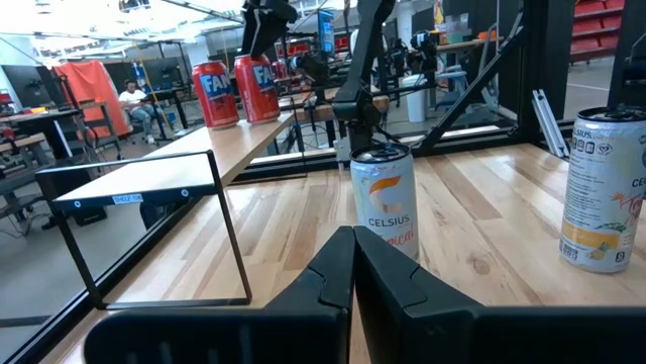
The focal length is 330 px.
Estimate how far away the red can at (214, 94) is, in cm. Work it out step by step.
Real span ≈ 6.2 cm
Edge pixels: (199, 99), (231, 90)
Span in pixels = sqrt((231 - 199)^2 + (99 - 90)^2) = 33 px
Distance from the camera = focal length * real span / span in pixels = 330 * 6.2 / 33 = 62.0 cm
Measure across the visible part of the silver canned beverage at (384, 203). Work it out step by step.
Real span ≈ 5.5 cm
Edge pixels: (356, 206), (415, 200)
Span in pixels = sqrt((415 - 356)^2 + (206 - 200)^2) = 59 px
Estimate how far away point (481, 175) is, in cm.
59.8
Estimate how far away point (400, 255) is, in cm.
8.1
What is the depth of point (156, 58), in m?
4.070
